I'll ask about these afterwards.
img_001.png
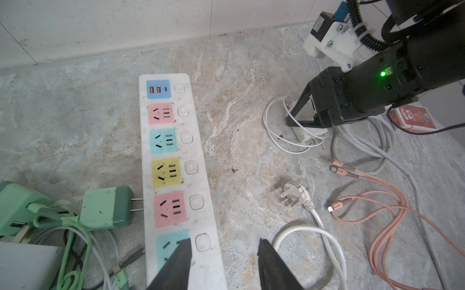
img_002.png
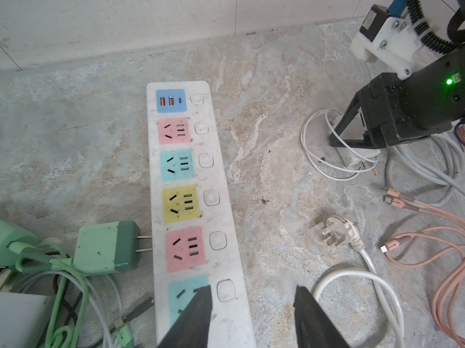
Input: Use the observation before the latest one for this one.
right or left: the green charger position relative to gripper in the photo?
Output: Left.
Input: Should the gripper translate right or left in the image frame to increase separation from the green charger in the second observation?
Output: Right.
